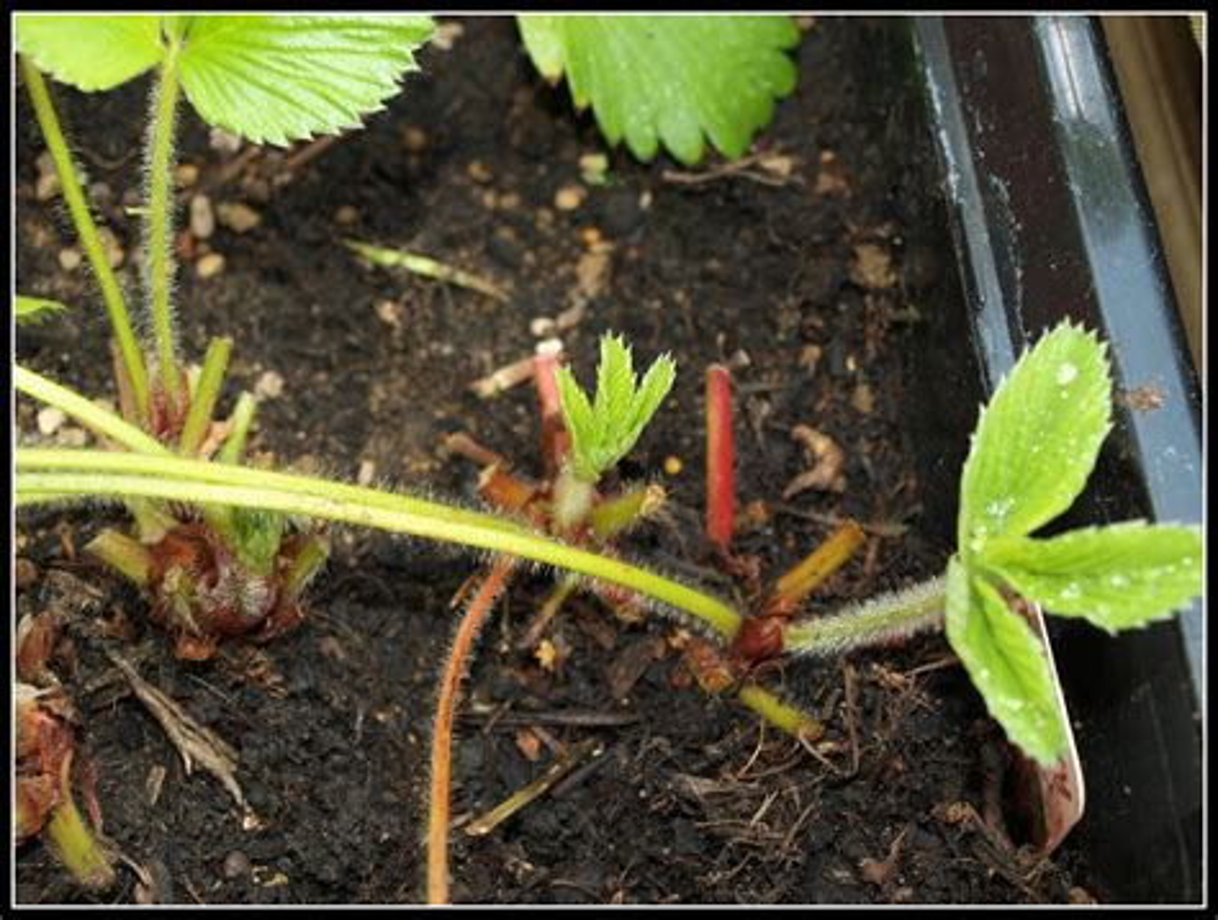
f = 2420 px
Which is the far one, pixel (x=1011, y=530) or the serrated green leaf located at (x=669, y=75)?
the serrated green leaf located at (x=669, y=75)

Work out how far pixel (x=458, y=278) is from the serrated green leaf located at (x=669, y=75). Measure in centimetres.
5.3 cm

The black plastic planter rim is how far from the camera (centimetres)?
34.1 cm

